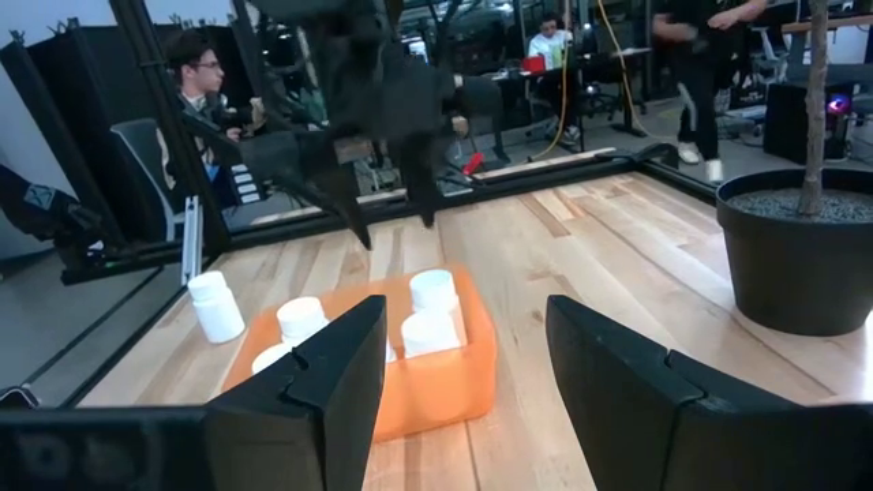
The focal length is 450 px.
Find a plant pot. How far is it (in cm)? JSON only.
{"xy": [801, 259], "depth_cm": 29.4}
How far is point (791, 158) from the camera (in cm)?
276.3
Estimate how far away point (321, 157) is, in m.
0.294
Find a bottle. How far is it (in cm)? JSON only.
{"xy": [216, 307], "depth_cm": 46.6}
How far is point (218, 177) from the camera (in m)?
0.750
